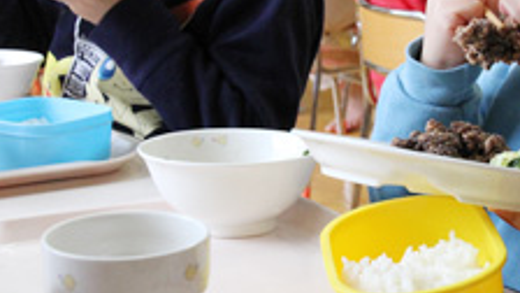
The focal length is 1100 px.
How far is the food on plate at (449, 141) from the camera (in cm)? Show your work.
Opposite edges: (392, 142), (507, 149)
Actual span ≈ 9.3 cm
Apparent span = √((507 − 392)² + (149 − 142)²) = 115 px
Distance from the camera = focal length × actual span / apparent span = 1100 × 9.3 / 115 = 89.0 cm
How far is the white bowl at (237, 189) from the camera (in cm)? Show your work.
Opposite edges: (144, 165), (315, 165)
Actual span ≈ 15.1 cm
Apparent span = 315 − 144 = 171 px
Distance from the camera = focal length × actual span / apparent span = 1100 × 15.1 / 171 = 97.1 cm
